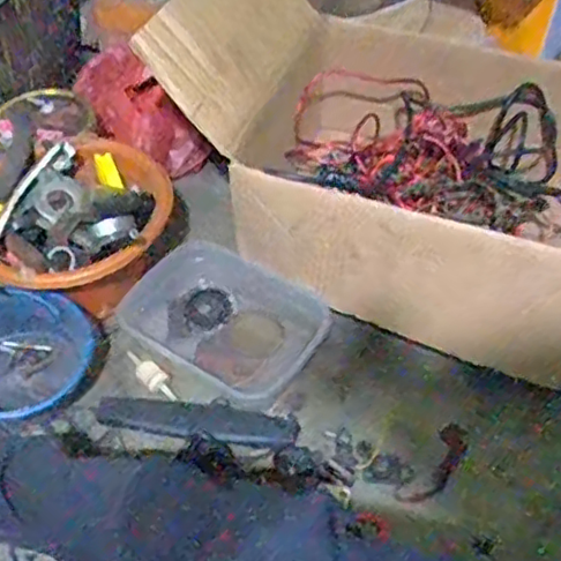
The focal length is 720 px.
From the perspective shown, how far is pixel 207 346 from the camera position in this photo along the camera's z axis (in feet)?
3.17

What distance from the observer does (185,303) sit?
982 mm

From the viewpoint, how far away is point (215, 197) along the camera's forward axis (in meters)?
1.16

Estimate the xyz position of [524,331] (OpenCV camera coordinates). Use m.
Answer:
(0.311, 0.065, 0.936)

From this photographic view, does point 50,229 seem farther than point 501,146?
No

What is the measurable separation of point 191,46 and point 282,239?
10.22 inches

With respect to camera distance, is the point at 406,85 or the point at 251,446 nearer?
the point at 251,446

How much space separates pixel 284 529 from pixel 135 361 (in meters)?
0.28

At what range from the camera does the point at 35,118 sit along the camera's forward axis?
104.9 centimetres

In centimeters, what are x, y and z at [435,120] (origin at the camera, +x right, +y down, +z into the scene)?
(22.9, -23.6, 107.3)

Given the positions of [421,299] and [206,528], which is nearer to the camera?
[206,528]

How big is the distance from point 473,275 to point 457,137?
28.3 centimetres

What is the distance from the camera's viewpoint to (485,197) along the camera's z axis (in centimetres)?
96.6

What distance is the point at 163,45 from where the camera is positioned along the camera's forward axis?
0.83m

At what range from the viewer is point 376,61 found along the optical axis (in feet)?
3.92

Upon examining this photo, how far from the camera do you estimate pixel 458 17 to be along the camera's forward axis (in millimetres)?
1471

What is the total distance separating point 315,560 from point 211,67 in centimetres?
58.5

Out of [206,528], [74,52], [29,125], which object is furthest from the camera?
[74,52]

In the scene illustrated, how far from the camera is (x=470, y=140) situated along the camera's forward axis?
1068 mm

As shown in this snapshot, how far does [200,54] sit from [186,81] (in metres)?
0.04

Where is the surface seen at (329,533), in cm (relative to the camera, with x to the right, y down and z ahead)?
(5.4, 28.0, 80.7)

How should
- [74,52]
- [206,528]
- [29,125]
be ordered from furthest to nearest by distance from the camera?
[74,52]
[29,125]
[206,528]

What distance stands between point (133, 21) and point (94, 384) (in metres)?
0.56
